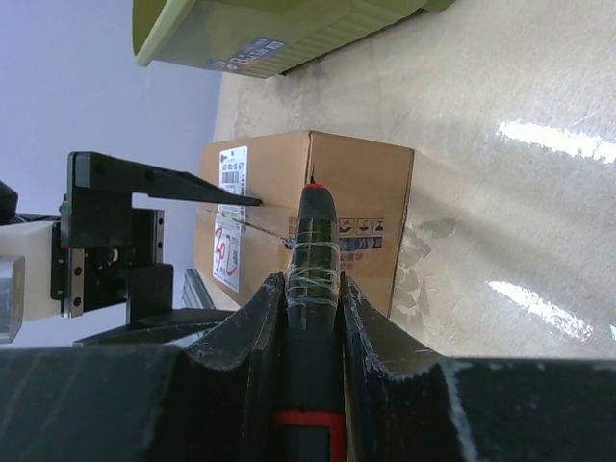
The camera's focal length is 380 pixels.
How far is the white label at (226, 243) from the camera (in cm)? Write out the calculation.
Physical size: about 6.4 cm
Edges: (225, 285), (227, 217)
Apparent size = sqrt((227 - 225)^2 + (285 - 217)^2) = 68 px
Depth = focal length * physical size / apparent size = 380 * 6.4 / 68 = 35.8 cm
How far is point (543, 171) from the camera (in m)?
0.206
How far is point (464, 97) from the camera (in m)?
0.250
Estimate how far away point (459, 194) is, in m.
0.252
